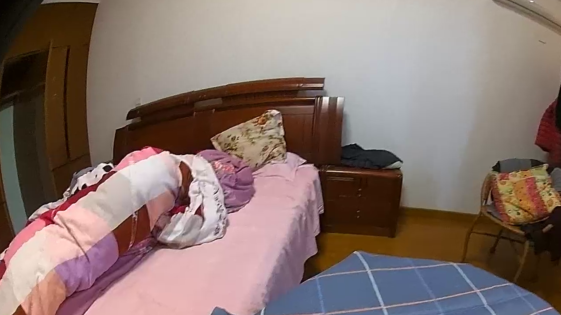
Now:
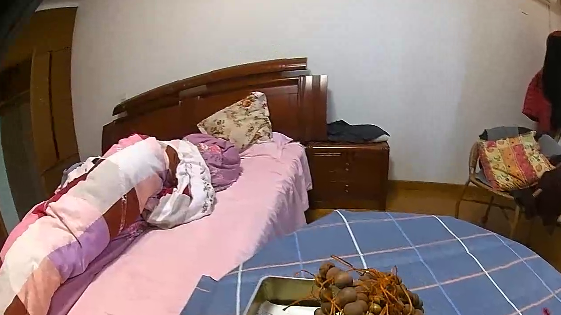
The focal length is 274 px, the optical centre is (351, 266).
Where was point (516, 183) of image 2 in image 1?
[527, 217]
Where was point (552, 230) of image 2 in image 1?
[558, 262]
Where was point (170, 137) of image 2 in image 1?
[184, 151]
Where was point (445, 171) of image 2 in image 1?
[457, 200]
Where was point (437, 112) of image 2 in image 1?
[451, 140]
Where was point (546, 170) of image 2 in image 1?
[557, 205]
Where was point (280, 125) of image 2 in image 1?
[294, 145]
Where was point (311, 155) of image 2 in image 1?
[324, 179]
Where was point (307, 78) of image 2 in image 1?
[324, 99]
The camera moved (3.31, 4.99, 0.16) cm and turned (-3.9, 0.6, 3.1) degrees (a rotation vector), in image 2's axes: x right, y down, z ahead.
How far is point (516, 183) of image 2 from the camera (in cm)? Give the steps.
In image 1: (527, 217)
Lens distortion: too large to triangulate
Depth ≈ 123.9 cm
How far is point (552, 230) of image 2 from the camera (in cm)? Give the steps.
In image 1: (558, 262)
Lens distortion: too large to triangulate
Depth ≈ 180.2 cm
